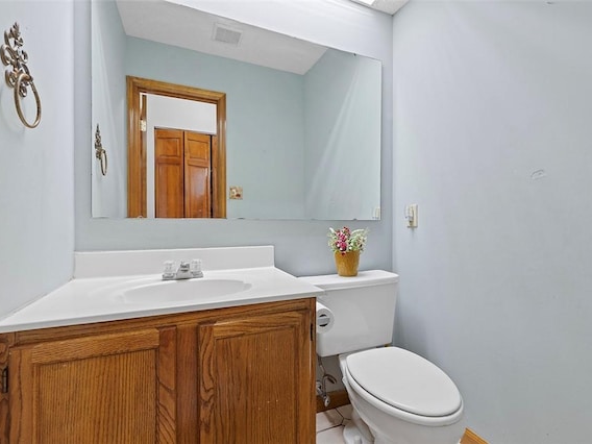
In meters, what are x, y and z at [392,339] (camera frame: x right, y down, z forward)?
(0.54, 0.66, 1.68)

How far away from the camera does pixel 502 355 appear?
116 centimetres

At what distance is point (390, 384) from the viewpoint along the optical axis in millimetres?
1109

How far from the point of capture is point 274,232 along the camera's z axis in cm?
153

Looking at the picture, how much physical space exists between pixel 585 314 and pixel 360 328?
84cm

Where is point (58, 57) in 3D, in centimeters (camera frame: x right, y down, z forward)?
(-80, -56, 106)

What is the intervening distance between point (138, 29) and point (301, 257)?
1.25m

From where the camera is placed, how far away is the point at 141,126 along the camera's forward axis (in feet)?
4.34

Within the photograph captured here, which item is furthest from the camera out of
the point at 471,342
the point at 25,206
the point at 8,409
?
the point at 471,342

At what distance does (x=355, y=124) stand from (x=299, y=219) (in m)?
0.66

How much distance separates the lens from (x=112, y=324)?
78 centimetres

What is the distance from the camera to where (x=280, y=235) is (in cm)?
154

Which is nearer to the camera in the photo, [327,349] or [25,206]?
[25,206]

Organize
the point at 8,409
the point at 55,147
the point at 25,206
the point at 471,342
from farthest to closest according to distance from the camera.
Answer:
1. the point at 471,342
2. the point at 55,147
3. the point at 25,206
4. the point at 8,409

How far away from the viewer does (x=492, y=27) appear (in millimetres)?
1195

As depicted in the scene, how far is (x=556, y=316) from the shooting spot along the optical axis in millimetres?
987

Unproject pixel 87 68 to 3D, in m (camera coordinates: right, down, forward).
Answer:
(-0.83, -0.61, 1.25)

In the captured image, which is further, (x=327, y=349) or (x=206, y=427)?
(x=327, y=349)

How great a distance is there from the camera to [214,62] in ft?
4.69

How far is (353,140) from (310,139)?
0.28 meters

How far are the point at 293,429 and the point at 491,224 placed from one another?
106 cm

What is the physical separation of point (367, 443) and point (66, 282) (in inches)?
54.5

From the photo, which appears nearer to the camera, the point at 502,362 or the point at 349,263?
the point at 502,362
